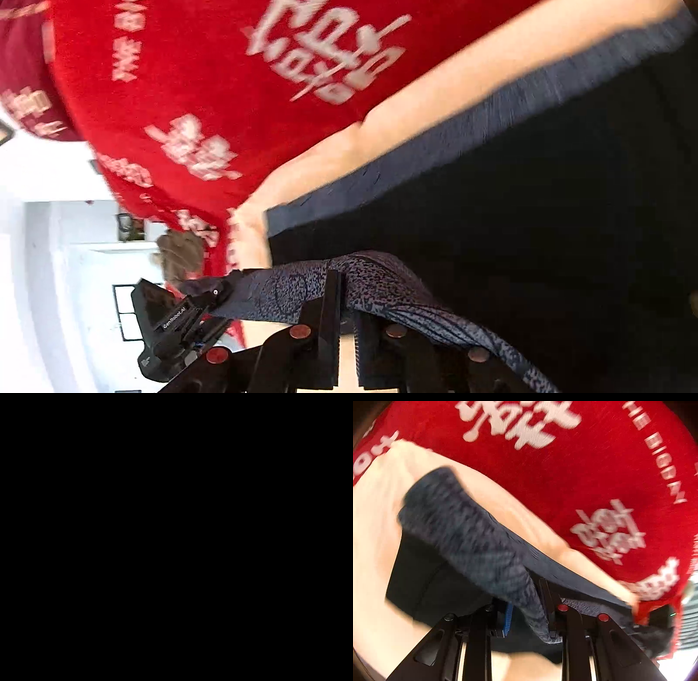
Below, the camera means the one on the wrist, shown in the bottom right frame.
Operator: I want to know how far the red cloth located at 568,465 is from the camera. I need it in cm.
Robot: 13.4 cm.
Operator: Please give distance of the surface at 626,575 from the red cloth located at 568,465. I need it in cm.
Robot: 27.9 cm.
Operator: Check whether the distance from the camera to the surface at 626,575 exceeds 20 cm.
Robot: Yep.
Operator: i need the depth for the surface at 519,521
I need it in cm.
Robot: 17.8 cm.
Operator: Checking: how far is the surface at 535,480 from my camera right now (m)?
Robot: 0.159 m.
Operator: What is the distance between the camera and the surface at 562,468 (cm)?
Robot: 13.9 cm.
